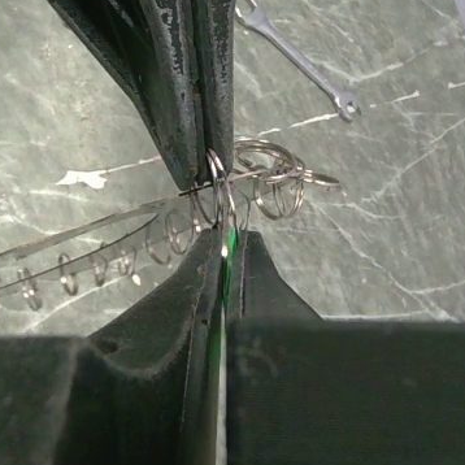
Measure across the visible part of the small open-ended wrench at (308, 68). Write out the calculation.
True span: about 15.2 cm
Opposite edges: (249, 12), (355, 113)
Apparent span = sqrt((355 - 249)^2 + (113 - 12)^2) = 146 px
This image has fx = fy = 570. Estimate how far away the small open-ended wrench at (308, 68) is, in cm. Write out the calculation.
Distance = focal length * true span / apparent span = 570 * 15.2 / 146 = 59.3 cm
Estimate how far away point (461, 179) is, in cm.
66.7
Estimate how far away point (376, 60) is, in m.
0.645
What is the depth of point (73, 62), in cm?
43.8
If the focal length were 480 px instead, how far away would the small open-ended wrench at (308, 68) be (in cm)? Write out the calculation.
Distance = focal length * true span / apparent span = 480 * 15.2 / 146 = 50.0 cm
